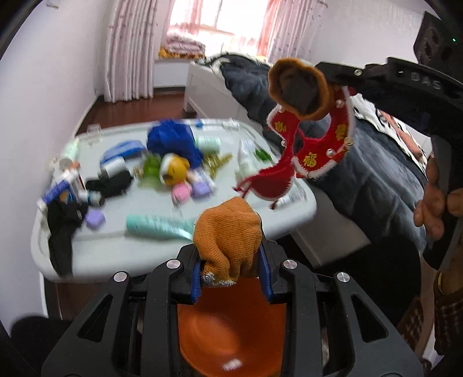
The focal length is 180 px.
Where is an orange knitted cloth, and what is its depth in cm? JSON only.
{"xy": [228, 240], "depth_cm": 9.1}
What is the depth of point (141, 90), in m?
1.550
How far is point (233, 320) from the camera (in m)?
0.411
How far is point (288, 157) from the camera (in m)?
0.147
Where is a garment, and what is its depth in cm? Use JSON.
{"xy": [312, 151], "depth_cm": 13.4}
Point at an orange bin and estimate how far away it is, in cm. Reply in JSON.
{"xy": [231, 333], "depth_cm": 38.3}
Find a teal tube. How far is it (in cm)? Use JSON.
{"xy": [156, 226], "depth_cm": 24.8}
